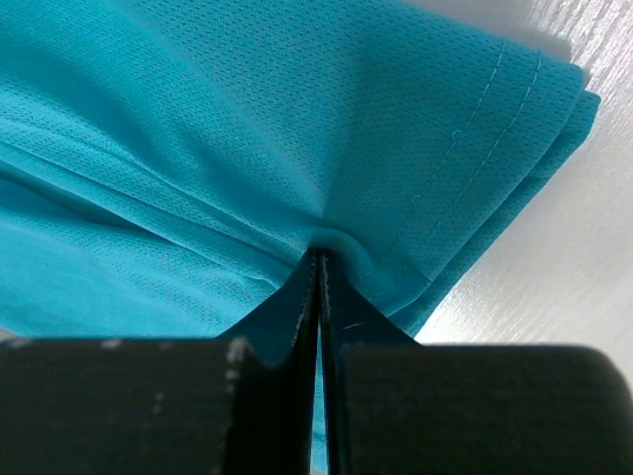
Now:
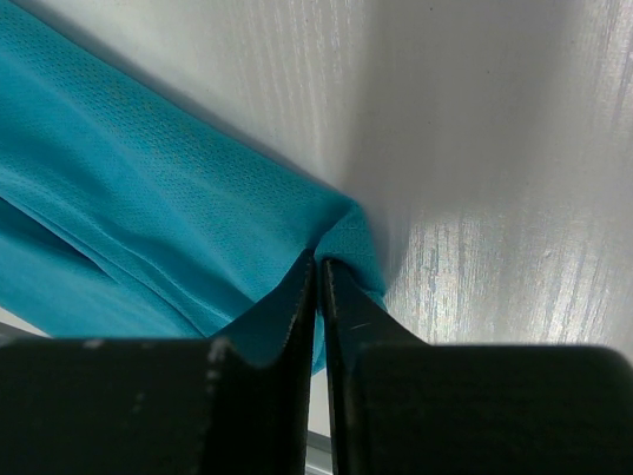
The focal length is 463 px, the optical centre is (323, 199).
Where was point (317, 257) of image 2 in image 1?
moved
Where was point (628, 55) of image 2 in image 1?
out of view
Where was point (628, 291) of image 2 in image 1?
out of view
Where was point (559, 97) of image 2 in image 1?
out of view
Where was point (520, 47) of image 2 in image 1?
out of view
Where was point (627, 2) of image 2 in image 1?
out of view
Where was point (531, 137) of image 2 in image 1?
out of view
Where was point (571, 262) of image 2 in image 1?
out of view
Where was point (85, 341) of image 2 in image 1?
on the gripper
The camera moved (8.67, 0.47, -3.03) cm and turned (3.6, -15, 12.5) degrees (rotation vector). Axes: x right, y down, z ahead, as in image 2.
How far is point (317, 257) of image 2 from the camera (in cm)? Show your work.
In image 1: it moved, so can't triangulate
Depth by eye ≈ 14.9 cm
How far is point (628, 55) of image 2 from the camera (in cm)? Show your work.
In image 1: out of view, so can't triangulate
Depth by eye ≈ 9.1 cm
